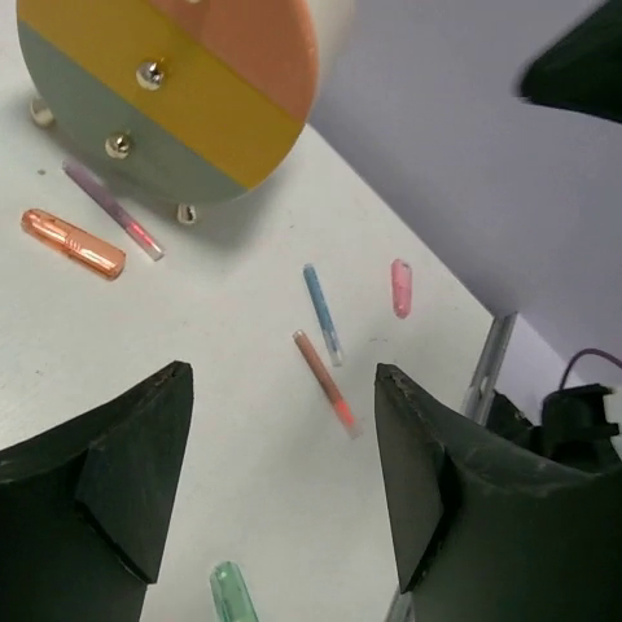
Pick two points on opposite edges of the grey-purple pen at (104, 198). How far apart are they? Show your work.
Actual span ≈ 12.5 cm
Edge pixels: (66, 160), (163, 257)
Apparent span = sqrt((163 - 66)^2 + (257 - 160)^2) = 137 px
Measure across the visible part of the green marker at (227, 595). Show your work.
Actual span ≈ 2.4 cm
Edge pixels: (214, 600), (246, 589)
Apparent span = sqrt((246 - 214)^2 + (600 - 589)^2) = 34 px
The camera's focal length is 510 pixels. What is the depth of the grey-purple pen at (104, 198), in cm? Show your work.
Distance from the camera = focal length * actual span / apparent span = 510 * 12.5 / 137 = 46.5 cm
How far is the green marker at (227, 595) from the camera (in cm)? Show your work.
Distance from the camera = focal length * actual span / apparent span = 510 * 2.4 / 34 = 36.0 cm
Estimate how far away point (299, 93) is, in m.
0.37
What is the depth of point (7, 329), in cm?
36.5
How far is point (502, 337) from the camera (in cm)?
74.4
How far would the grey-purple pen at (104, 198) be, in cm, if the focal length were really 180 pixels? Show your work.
Distance from the camera = focal length * actual span / apparent span = 180 * 12.5 / 137 = 16.4 cm
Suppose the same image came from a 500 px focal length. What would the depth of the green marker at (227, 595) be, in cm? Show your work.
Distance from the camera = focal length * actual span / apparent span = 500 * 2.4 / 34 = 35.3 cm
